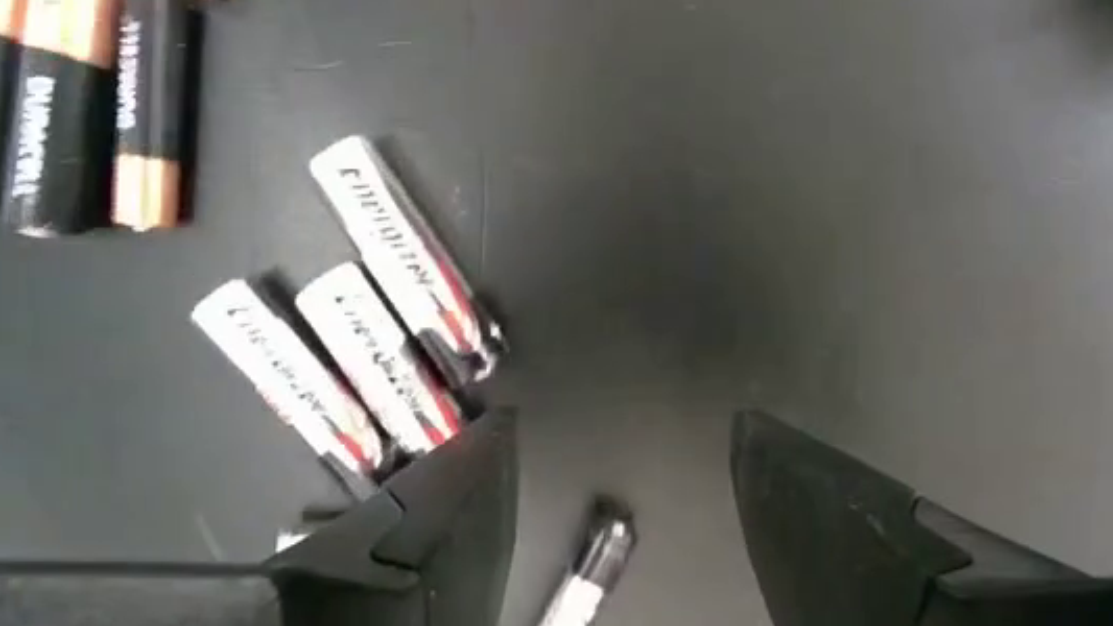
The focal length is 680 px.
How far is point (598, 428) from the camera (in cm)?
13.9
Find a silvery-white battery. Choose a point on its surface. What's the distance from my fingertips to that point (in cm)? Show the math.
Where the fingertips would meet: pixel (630, 443), depth ≈ 11.0 cm
Silvery-white battery: pixel (364, 339), depth ≈ 12.6 cm
Ahead = object depth - fingertip depth = 12.6 - 11.0 = 1.6 cm
Right of the fingertips ≈ -4.8 cm
Down from the fingertips ≈ -1.6 cm
Straight-line distance = √(ahead² + right² + down²) = √(1.6² + (-4.8)² + (-1.6)²) = 5.3 cm
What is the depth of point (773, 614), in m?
0.090
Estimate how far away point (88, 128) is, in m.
0.124
